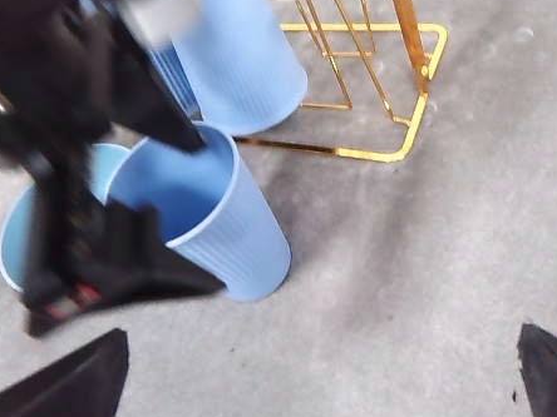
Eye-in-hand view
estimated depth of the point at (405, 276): 34 cm
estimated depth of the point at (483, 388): 29 cm
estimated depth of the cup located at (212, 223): 29 cm
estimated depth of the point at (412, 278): 34 cm
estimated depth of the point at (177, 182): 35 cm
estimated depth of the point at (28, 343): 44 cm
